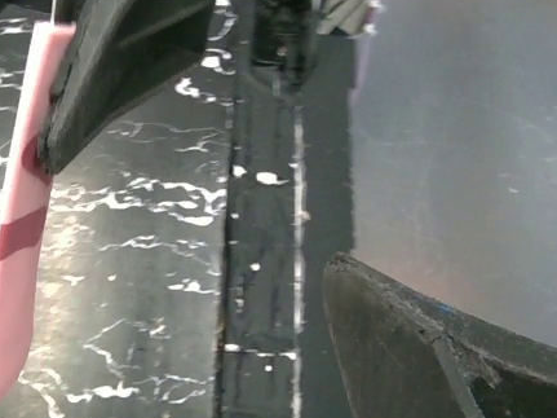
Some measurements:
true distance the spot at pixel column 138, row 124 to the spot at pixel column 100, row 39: 16.6 in
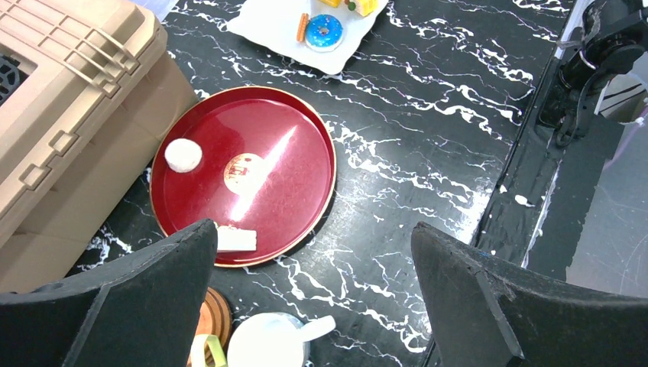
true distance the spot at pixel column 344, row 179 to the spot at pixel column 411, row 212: 4.5 in
